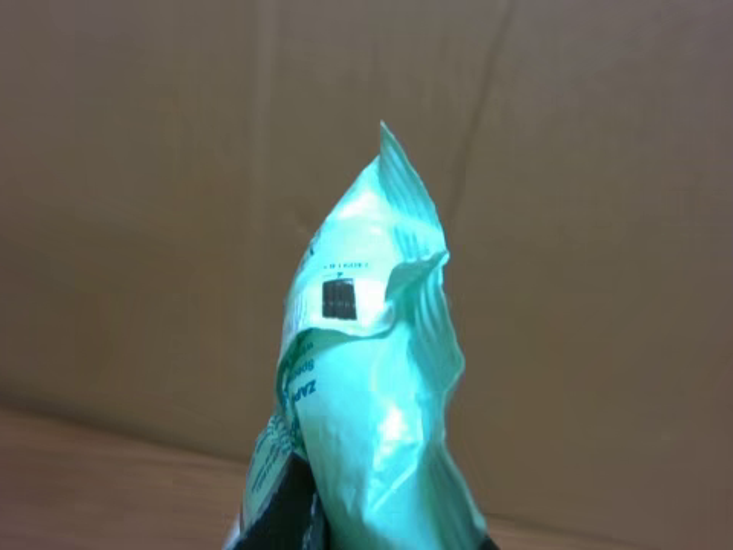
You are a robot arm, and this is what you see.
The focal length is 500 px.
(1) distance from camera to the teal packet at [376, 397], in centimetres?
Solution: 7.4
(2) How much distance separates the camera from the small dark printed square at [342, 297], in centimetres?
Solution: 8.5
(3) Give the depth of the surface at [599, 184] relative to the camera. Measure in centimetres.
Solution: 31.0
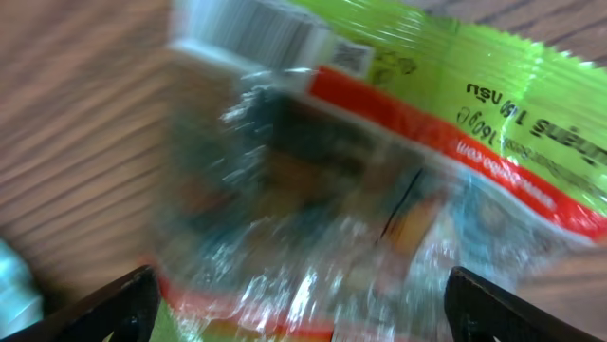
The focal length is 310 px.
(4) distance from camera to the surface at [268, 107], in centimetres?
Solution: 10.6
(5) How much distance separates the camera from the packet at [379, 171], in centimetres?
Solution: 10.6
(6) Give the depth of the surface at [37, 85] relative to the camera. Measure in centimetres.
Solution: 11.8
